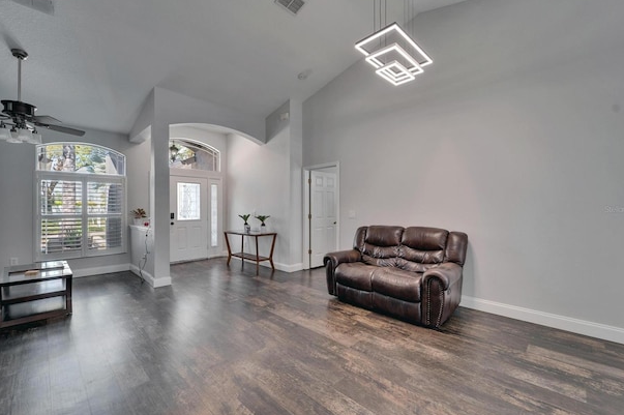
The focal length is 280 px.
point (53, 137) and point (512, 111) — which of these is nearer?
point (512, 111)

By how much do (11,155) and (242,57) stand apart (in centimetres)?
405

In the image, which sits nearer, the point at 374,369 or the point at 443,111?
the point at 374,369

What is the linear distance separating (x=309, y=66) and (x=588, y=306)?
15.5 ft

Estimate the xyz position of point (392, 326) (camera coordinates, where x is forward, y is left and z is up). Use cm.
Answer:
(302, -86, -127)

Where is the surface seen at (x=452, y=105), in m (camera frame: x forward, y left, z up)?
(3.70, -1.84, 1.34)

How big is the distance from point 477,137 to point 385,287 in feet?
7.13

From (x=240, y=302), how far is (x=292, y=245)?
6.27 ft

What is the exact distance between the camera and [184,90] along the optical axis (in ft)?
15.0

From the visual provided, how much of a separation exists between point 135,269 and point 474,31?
21.6ft

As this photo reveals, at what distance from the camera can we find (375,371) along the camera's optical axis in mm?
2181

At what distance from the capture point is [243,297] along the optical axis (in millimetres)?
3915

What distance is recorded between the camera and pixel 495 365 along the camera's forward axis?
227 cm

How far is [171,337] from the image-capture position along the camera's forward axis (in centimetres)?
273

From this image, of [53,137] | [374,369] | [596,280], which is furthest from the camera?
[53,137]

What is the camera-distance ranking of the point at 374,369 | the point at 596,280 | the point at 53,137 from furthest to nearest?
the point at 53,137
the point at 596,280
the point at 374,369

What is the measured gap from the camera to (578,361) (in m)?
2.34

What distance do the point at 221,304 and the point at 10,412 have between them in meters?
2.03

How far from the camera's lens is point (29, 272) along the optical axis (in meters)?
3.35

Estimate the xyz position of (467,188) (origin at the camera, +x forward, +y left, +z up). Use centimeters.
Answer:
(359, -196, 23)

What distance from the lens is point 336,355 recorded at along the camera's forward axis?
241 centimetres

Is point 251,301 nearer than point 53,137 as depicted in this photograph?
Yes

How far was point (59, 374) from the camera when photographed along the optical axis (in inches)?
83.9
